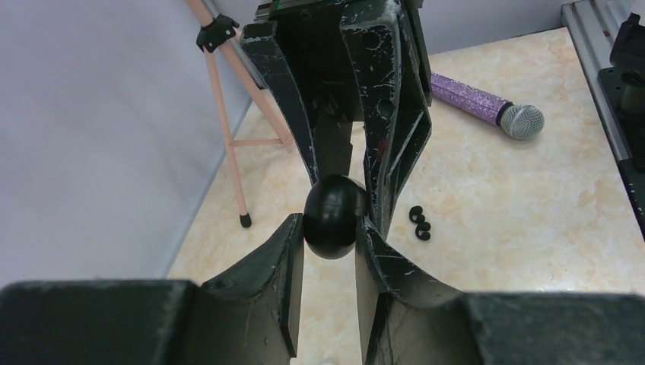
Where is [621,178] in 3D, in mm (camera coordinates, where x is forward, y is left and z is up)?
(418, -377, 5)

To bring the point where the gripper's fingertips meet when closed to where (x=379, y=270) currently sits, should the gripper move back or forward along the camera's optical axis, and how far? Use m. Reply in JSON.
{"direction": "back", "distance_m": 0.064}

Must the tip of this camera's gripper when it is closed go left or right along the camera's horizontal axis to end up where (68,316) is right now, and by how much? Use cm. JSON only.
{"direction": "left", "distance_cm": 2.6}

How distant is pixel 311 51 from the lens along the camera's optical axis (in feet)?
0.53

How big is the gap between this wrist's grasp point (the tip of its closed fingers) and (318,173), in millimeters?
40

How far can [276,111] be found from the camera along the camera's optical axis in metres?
0.81

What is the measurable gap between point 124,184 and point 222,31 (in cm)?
33.0

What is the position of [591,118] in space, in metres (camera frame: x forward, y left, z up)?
(0.477, -0.387, 0.095)

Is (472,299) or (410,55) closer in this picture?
(472,299)

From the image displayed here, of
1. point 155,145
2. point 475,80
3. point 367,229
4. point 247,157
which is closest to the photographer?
point 367,229

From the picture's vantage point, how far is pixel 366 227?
0.12 metres

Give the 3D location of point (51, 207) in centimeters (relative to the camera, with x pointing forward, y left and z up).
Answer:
(48.3, 41.1, -3.8)

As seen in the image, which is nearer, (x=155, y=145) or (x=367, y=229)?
(x=367, y=229)

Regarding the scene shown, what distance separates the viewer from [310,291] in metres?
0.48

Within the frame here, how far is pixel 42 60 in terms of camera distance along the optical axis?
488 mm

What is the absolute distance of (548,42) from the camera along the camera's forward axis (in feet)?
1.97

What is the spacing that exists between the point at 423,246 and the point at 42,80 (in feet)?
2.00

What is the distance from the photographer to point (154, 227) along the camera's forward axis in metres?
0.64

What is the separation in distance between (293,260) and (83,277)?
57.7 centimetres

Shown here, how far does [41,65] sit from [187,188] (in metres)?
0.32

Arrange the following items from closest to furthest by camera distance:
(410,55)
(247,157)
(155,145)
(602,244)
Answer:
(410,55) → (602,244) → (155,145) → (247,157)

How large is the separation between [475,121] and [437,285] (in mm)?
546

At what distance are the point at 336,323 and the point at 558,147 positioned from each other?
1.320 feet

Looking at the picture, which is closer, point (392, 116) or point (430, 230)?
point (392, 116)

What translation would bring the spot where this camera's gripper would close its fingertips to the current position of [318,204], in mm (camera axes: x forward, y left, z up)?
(-9, 4, 10)

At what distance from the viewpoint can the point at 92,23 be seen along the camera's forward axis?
1.818 ft

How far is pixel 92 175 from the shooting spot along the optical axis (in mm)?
540
